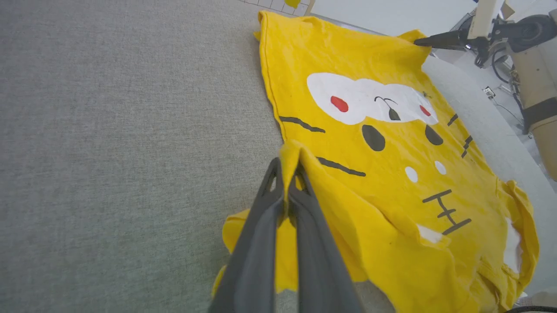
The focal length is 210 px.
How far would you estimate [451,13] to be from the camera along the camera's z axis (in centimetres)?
122.1

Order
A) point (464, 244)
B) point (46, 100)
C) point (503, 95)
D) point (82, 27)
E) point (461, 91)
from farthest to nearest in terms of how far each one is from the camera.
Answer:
point (503, 95) → point (461, 91) → point (464, 244) → point (82, 27) → point (46, 100)

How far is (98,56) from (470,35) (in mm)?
470

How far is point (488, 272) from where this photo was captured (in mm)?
211

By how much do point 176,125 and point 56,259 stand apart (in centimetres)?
10.0

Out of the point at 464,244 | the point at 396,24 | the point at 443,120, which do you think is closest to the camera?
the point at 464,244

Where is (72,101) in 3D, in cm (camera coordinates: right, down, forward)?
(-14.0, -3.3, 13.6)

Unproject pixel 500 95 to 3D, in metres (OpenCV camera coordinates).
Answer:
(2.207, -0.544, 2.000)

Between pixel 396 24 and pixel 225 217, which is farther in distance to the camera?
pixel 396 24

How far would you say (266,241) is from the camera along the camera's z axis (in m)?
0.06

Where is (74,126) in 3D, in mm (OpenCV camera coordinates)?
(-132, -15, 130)

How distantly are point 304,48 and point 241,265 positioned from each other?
26.2 centimetres

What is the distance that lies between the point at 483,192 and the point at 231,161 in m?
0.33

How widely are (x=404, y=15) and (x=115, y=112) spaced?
148.0cm

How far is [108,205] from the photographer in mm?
119

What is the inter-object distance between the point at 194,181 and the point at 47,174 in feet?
0.27

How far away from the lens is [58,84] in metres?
0.14

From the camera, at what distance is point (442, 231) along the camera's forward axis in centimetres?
20.5

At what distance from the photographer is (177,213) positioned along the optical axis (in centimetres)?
13.0

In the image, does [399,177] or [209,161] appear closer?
[209,161]

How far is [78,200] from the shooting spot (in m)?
0.11

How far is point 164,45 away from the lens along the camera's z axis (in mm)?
188

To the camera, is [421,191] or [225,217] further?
[421,191]
